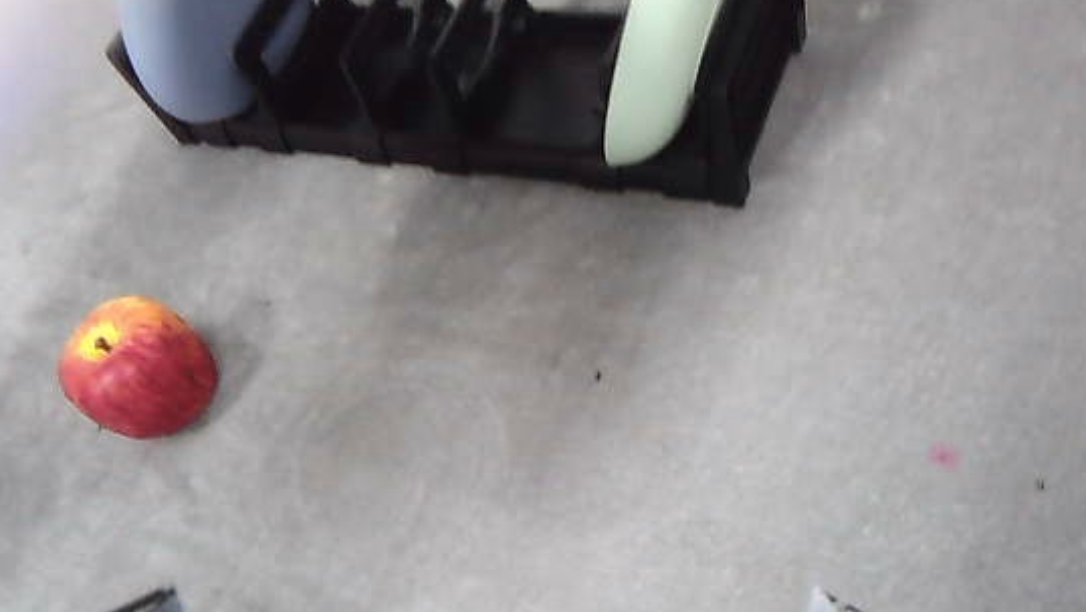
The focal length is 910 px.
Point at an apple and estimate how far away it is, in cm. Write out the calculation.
Position in the image: (140, 366)
Opposite edges: (81, 321), (196, 420)
Size in the image = √((196 - 81)² + (420 - 321)²) = 152 px
Physical size ≈ 7.8 cm
Distance from the camera = focal length × physical size / size in the image = 910 × 7.8 / 152 = 46.7 cm
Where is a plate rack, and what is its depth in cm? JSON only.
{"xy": [483, 77], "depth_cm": 53.4}
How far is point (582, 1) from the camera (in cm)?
57.1
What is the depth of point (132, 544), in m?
0.491
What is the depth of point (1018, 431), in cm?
37.6
